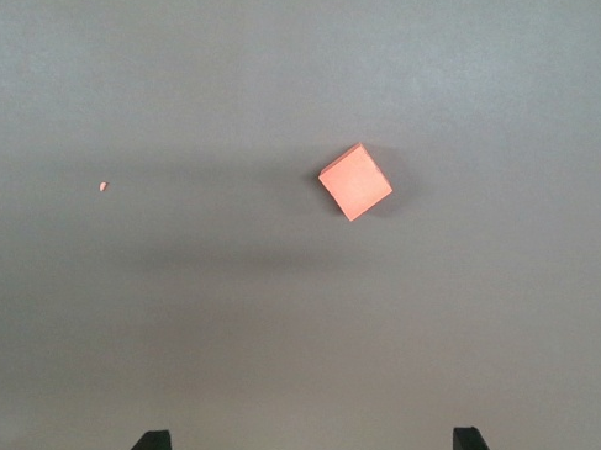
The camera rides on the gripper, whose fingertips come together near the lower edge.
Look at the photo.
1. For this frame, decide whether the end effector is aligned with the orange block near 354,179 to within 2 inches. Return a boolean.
False
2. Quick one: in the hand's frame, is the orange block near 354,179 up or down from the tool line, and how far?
Up by 10.9 centimetres.
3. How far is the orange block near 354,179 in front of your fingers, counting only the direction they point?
About 39.1 centimetres.
